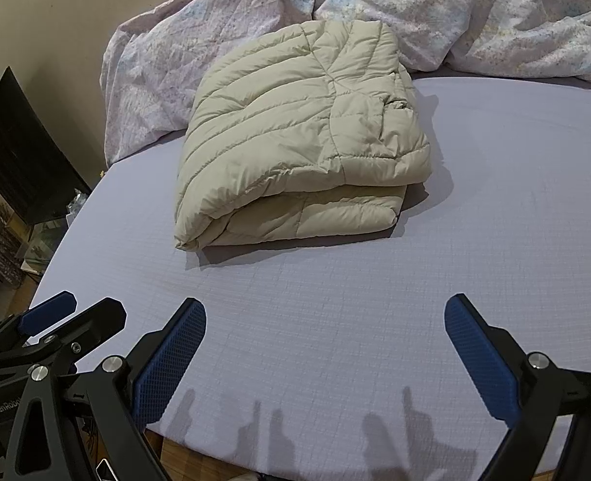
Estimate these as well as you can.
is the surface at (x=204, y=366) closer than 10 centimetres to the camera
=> Nope.
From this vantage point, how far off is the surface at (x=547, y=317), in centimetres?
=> Approximately 16.1 centimetres.
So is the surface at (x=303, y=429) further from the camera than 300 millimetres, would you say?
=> Nope.
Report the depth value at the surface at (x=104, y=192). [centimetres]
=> Roughly 56.5 centimetres from the viewpoint.
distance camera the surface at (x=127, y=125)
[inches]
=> Roughly 23.4 inches from the viewpoint.
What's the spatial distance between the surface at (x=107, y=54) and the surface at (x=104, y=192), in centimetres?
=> They're about 36.8 centimetres apart.
